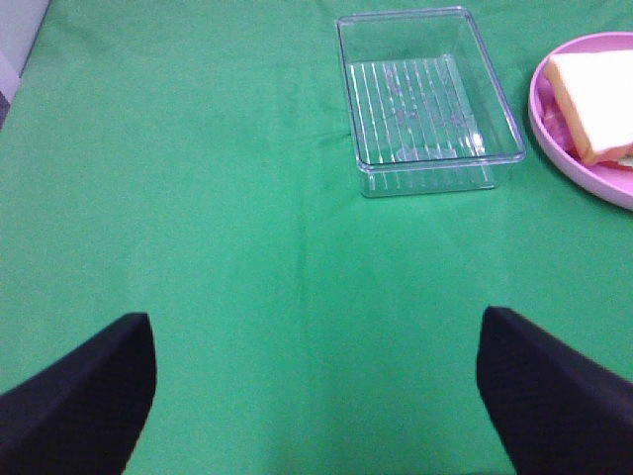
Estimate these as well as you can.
Input: What's the distance to the surface at (150, 86) from the camera position in metres?
Output: The depth is 0.503 m.
Input: Depth reading at the surface at (629, 426) in metres?
Output: 0.069 m.
Input: Tell me whether the surface at (572, 172) is closer to the camera than the surface at (34, 379). Yes or no?
Output: no
